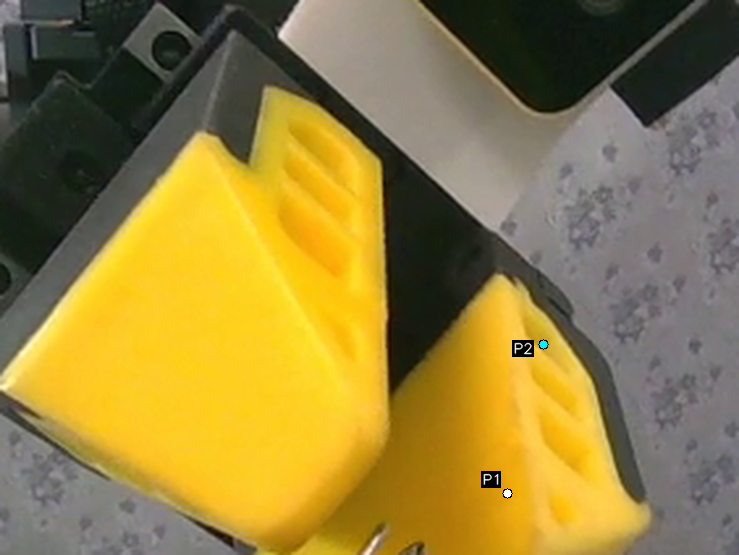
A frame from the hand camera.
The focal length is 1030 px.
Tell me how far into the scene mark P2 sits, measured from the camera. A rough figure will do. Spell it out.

one hundred forty-six millimetres

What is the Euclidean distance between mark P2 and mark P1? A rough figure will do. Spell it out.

forty-one millimetres

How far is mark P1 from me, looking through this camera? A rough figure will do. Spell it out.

one hundred nine millimetres

